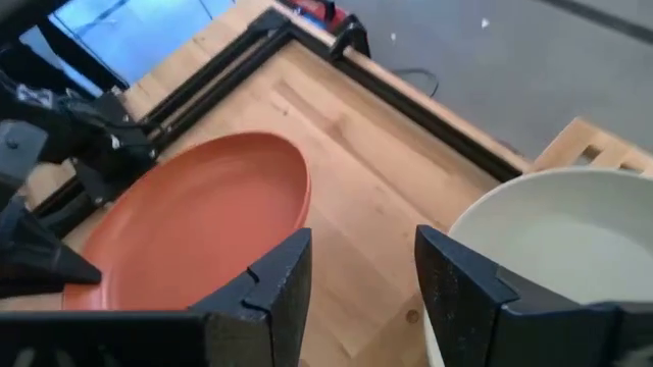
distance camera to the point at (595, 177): 20.7cm
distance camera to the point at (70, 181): 55.2cm
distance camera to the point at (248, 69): 58.2cm
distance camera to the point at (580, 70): 138.0cm
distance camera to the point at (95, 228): 27.6cm
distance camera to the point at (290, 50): 59.0cm
